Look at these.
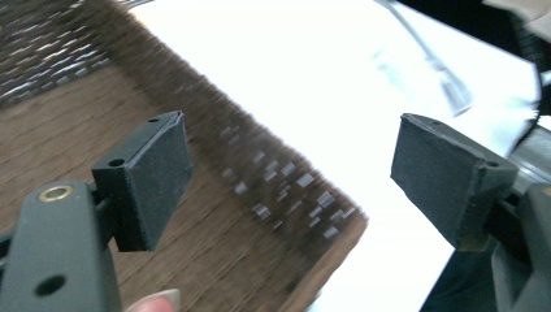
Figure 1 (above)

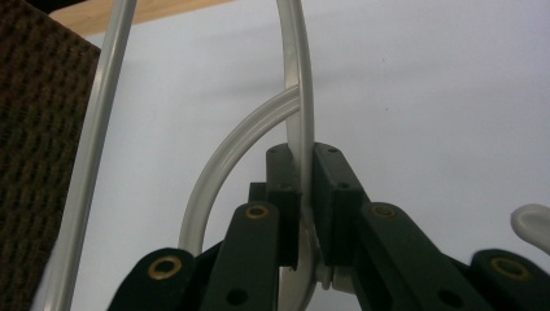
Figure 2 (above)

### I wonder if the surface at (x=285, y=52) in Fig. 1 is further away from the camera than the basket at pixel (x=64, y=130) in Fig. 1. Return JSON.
{"answer": true}

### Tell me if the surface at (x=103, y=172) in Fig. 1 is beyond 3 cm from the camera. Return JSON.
{"answer": true}

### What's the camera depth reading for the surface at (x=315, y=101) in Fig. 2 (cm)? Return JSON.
{"answer_cm": 21.7}

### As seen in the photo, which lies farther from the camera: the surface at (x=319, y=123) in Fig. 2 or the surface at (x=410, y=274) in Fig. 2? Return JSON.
{"answer": "surface at (x=319, y=123) in Fig. 2"}

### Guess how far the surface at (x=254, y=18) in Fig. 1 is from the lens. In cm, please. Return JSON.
{"answer_cm": 48.9}

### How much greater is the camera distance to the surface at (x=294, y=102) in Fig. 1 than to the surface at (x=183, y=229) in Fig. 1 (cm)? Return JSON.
{"answer_cm": 12.2}

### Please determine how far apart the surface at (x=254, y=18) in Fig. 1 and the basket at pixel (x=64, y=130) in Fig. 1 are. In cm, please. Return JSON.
{"answer_cm": 34.0}

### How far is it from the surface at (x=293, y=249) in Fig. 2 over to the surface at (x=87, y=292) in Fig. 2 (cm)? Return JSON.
{"answer_cm": 27.2}

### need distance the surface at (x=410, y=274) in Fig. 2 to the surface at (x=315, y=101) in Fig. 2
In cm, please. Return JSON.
{"answer_cm": 17.7}

